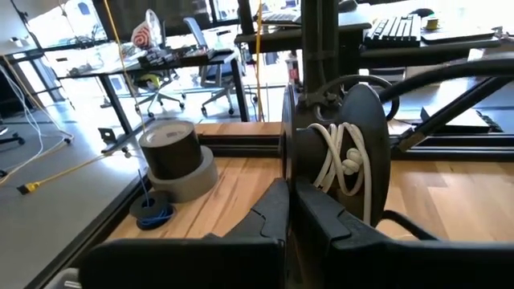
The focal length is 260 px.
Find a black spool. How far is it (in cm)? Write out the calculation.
Location: (169, 143)
Opposite edges: (146, 158), (198, 143)
Size in pixels = sqrt((198 - 146)**2 + (158 - 143)**2) = 54 px
Actual size ~ 9.9 cm
Distance = focal length * actual size / size in pixels = 260 * 9.9 / 54 = 47.7 cm
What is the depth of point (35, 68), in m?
3.590
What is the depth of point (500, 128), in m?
0.530
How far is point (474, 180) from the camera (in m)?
0.448
